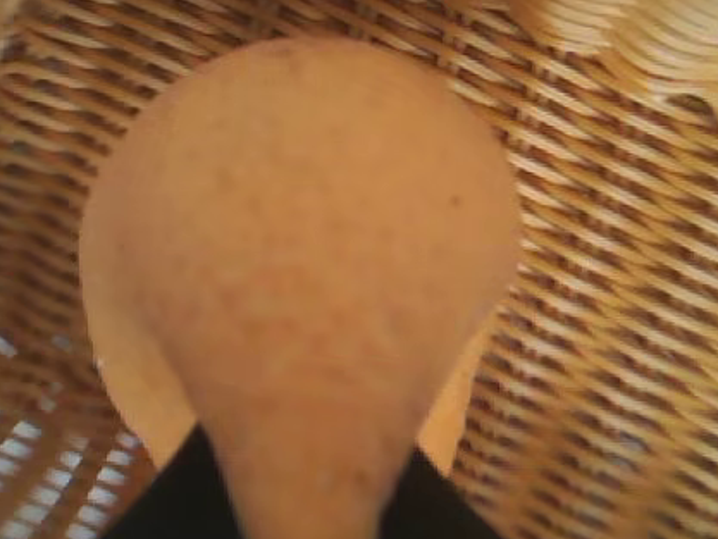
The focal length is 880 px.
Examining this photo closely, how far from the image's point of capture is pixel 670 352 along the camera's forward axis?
0.204 m

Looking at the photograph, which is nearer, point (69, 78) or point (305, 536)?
point (305, 536)

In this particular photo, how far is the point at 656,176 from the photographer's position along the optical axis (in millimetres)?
195

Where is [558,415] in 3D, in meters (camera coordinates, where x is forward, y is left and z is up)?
(0.208, -0.045, -0.033)

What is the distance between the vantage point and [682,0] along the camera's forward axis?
14.9 centimetres

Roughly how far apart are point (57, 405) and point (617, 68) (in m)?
0.148

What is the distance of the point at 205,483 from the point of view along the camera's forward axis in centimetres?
8.8

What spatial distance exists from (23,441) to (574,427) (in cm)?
12.5

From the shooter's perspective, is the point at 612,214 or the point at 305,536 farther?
the point at 612,214

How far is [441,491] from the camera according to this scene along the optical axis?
9.0 cm

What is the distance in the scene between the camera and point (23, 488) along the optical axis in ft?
0.638

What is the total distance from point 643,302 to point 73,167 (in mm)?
132

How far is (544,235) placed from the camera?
7.84 inches

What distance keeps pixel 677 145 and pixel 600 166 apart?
1.6cm

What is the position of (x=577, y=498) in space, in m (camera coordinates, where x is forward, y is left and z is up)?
(0.212, -0.049, -0.052)

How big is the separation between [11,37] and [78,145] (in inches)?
1.14

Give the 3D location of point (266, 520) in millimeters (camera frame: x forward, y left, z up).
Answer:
(83, 9, -23)

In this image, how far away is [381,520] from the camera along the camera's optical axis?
0.083 meters

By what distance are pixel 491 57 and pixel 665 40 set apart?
1.48 inches

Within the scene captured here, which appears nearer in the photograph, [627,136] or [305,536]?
[305,536]

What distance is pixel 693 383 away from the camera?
20.5 cm
